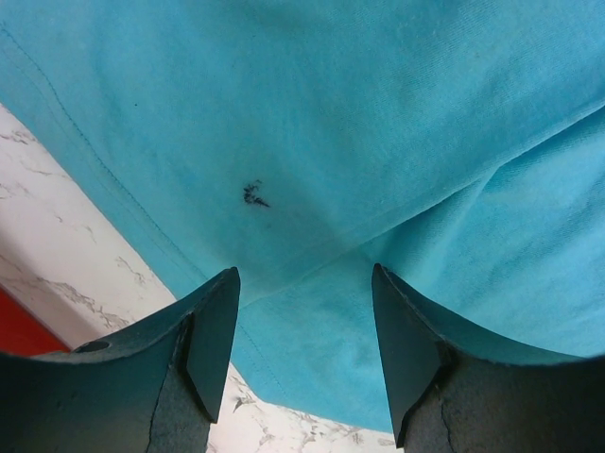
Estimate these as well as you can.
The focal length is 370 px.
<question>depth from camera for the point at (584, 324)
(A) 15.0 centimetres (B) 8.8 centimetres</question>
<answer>(A) 15.0 centimetres</answer>
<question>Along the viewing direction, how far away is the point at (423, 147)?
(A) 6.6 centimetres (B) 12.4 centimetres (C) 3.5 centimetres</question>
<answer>(B) 12.4 centimetres</answer>
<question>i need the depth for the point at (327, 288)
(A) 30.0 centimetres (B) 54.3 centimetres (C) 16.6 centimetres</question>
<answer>(C) 16.6 centimetres</answer>
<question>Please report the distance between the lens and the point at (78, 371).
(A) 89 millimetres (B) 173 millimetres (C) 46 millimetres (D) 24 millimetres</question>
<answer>(C) 46 millimetres</answer>
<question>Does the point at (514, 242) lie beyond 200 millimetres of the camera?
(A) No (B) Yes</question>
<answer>(A) No</answer>
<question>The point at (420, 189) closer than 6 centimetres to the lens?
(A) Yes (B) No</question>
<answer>(B) No</answer>
